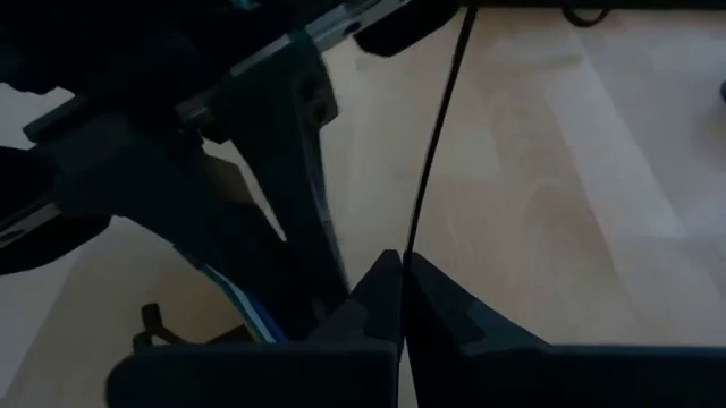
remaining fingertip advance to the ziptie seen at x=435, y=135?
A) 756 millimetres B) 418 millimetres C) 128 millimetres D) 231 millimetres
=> C
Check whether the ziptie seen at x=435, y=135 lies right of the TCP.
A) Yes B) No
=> A
